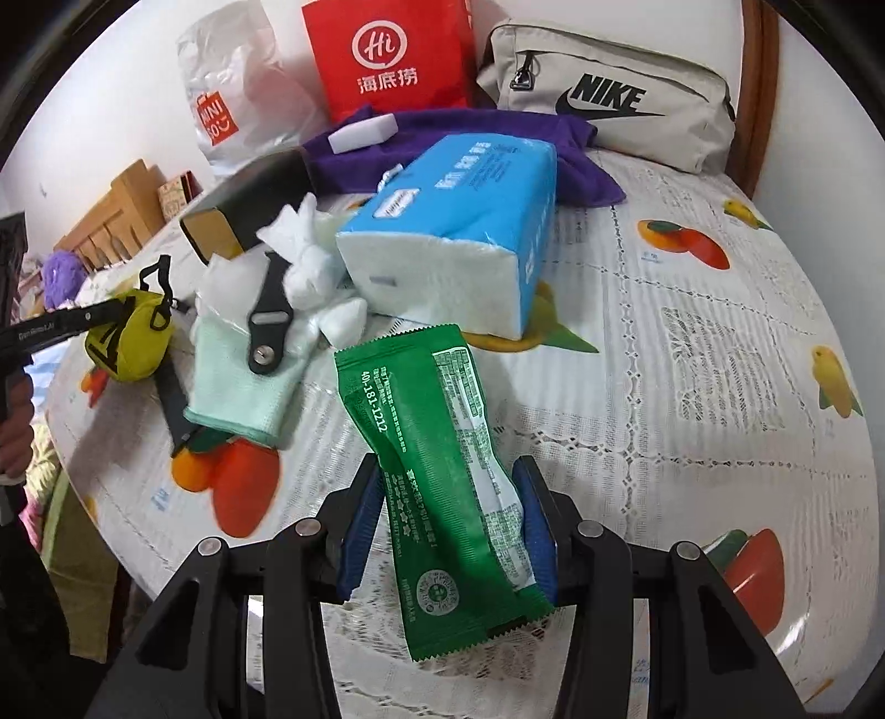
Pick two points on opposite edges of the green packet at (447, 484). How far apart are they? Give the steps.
Real span ~ 3.9 cm
Opposite edges: (387, 504), (502, 468)
Span in pixels = sqrt((502 - 387)**2 + (504 - 468)**2) = 121 px
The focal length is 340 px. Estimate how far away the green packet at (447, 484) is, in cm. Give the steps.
Depth = focal length * real span / span in pixels = 340 * 3.9 / 121 = 11.0 cm
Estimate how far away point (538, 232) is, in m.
0.163
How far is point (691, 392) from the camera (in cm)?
13.7
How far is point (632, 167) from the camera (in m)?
0.296
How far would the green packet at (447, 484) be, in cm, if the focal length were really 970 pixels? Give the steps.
Depth = focal length * real span / span in pixels = 970 * 3.9 / 121 = 31.3 cm
